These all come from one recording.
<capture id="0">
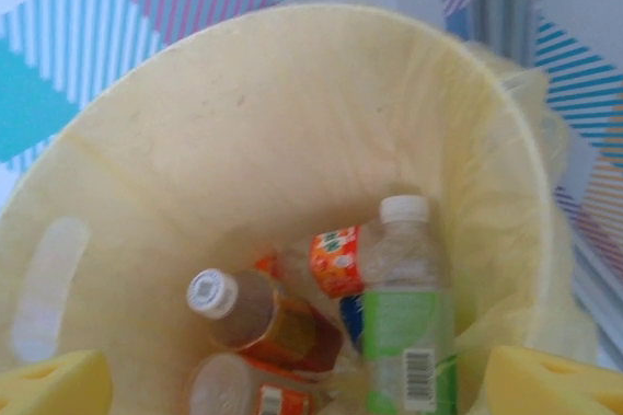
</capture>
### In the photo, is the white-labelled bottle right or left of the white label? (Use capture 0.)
left

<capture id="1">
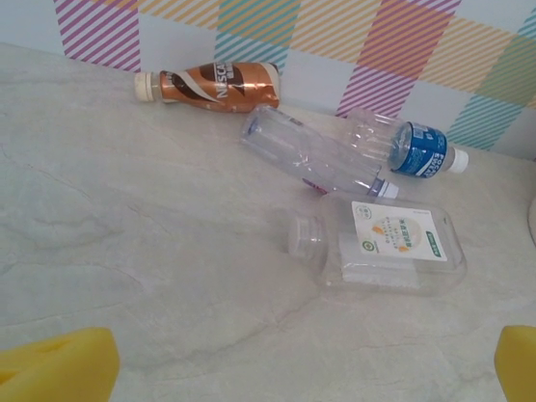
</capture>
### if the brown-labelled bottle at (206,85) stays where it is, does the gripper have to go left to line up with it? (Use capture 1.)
yes

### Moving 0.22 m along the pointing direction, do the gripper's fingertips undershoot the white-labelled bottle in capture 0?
no

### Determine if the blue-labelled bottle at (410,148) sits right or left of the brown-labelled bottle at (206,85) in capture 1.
right

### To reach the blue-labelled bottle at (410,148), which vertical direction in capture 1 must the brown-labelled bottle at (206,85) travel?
down

